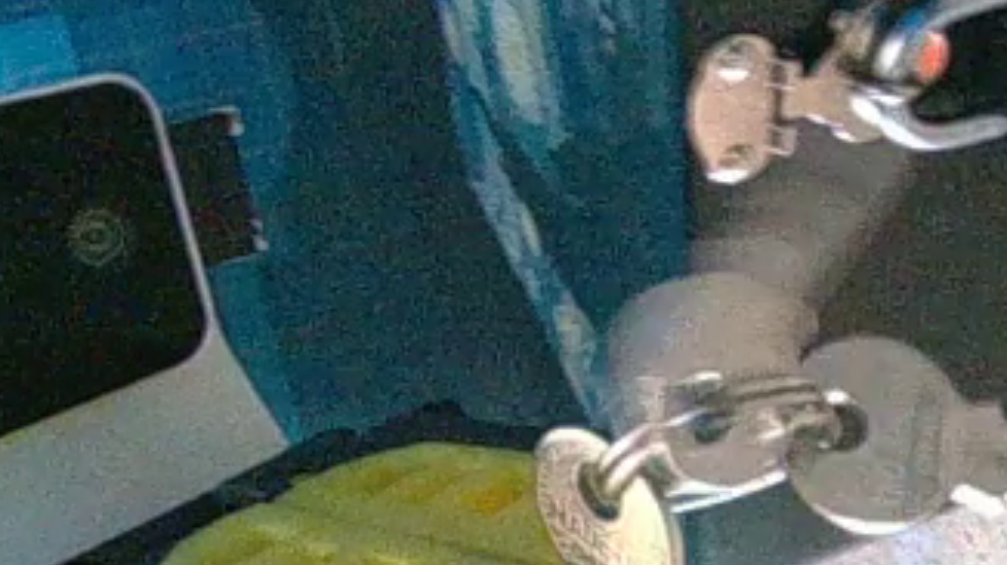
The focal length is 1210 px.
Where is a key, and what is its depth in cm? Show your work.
Location: (606, 523)
Edges: (552, 538), (659, 498)
Apparent size = √((659 − 552)² + (538 − 498)²) = 114 px
True size ≈ 1.1 cm
Depth = focal length × true size ÷ apparent size = 1210 × 1.1 ÷ 114 = 11.7 cm
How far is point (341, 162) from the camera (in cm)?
73.9
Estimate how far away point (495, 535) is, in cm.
12.1
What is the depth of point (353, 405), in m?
0.740
